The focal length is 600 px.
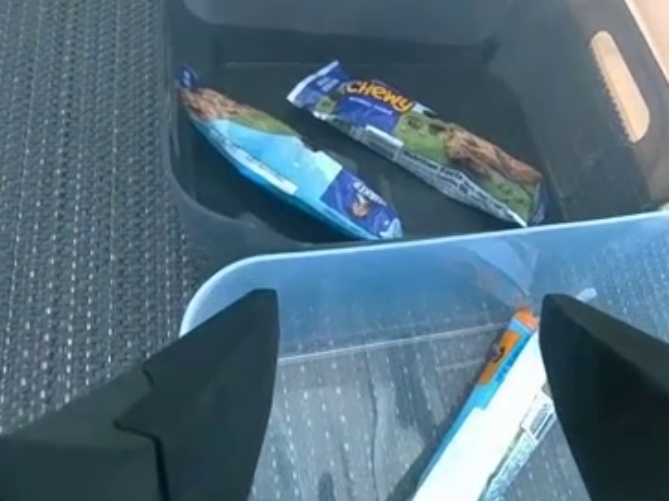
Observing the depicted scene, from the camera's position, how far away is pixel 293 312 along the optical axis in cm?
21.7

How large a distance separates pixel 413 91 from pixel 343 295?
150 mm

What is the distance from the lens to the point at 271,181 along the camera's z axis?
9.74 inches

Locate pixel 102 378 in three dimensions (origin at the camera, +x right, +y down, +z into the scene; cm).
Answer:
(-8.5, 4.7, 22.3)

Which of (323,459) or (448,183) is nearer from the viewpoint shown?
(323,459)

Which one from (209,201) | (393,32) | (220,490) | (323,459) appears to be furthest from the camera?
(393,32)

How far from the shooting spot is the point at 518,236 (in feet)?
0.629

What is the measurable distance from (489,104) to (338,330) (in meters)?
0.160

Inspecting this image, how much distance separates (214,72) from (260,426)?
0.774 ft

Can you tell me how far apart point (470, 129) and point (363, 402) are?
0.155 metres

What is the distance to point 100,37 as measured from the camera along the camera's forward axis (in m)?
0.294

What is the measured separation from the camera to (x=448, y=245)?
186 millimetres

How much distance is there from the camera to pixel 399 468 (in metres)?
0.228

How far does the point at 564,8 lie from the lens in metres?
0.283

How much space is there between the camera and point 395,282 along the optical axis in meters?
0.206

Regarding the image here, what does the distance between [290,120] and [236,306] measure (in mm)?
207

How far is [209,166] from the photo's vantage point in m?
0.265

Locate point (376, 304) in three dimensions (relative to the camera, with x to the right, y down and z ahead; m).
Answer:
(0.016, 0.021, 0.227)

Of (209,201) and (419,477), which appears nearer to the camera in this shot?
(419,477)

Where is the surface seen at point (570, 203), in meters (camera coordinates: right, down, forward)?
(0.120, -0.024, 0.296)

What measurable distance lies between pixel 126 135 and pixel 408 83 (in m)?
0.145

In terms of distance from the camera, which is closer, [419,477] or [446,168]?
[419,477]

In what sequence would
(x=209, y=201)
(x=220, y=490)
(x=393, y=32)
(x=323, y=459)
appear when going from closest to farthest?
(x=220, y=490) < (x=323, y=459) < (x=209, y=201) < (x=393, y=32)
